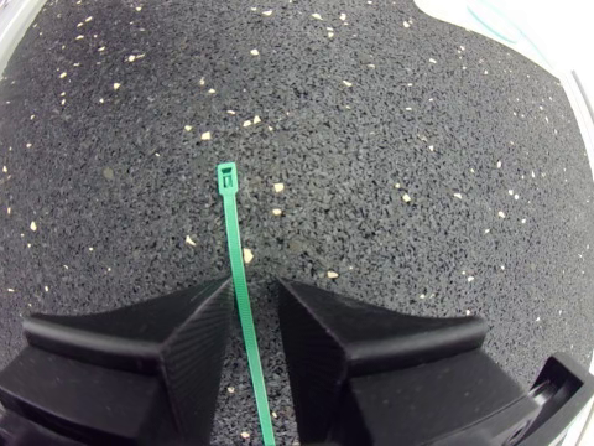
[request] Depth of pixel (248, 198) from the viewer in inches? Just the number.
[reply] 4.8
[request] How far apart are pixel (350, 205) and pixel (228, 242) in real space, point to point in inches? Just the number.
[reply] 2.2
[request] Can you measure pixel (248, 198) to pixel (286, 416) in inches? Just the number.
[reply] 4.0
[request] Please tell me the depth of pixel (286, 416) as seen from the camera. Use inches. Just the number.
[reply] 4.2
[request] What is the Euclidean distance between pixel (60, 105) and pixel (218, 269) in inches? Just the number.
[reply] 5.7
[request] How far away from the viewer does pixel (248, 276) sit in inches? Just the number.
[reply] 4.6
